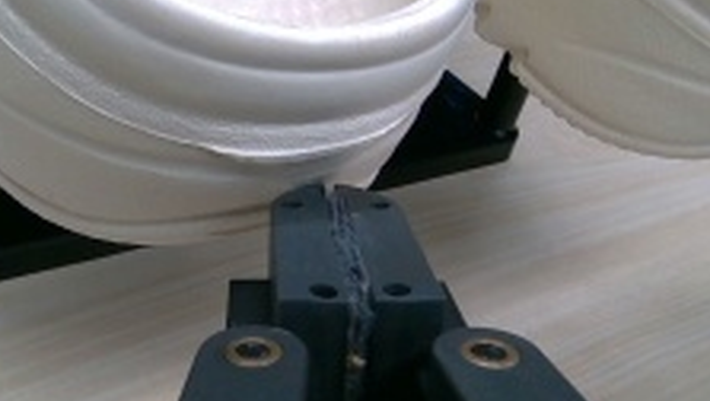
[INFO] farther object (point <339, 256> | point <52, 259>): Point <52, 259>.
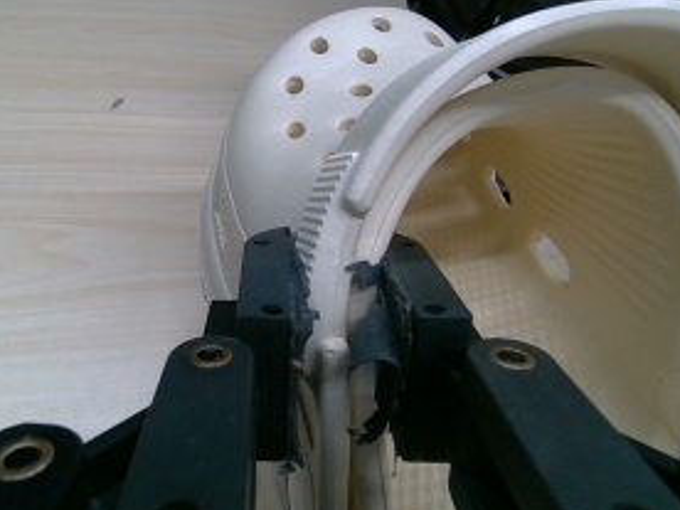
[INFO] farther object (point <587, 80> | point <80, 466>): Point <587, 80>.
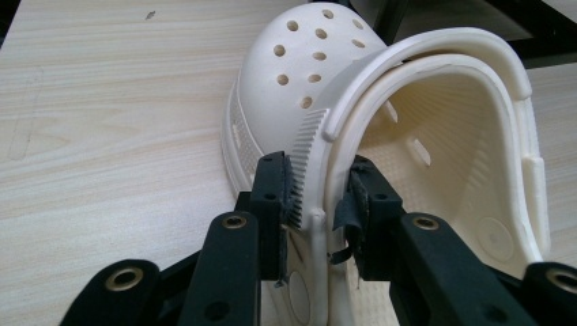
[INFO] farther object (point <102, 162> | point <153, 35>): Point <153, 35>.
